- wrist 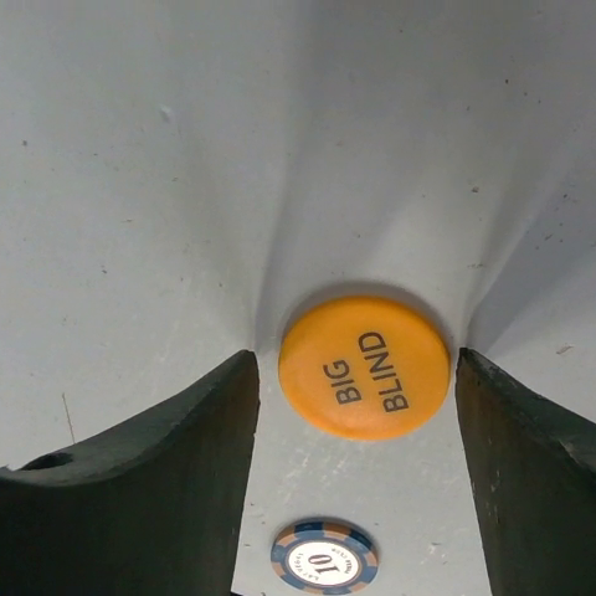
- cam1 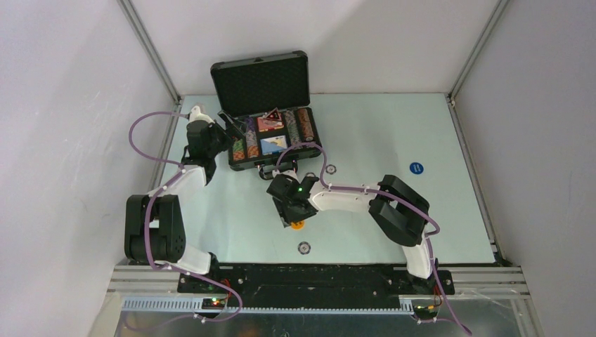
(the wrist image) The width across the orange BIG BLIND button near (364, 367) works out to 4.7 centimeters.
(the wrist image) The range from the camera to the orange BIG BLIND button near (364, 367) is 14.6 centimeters.
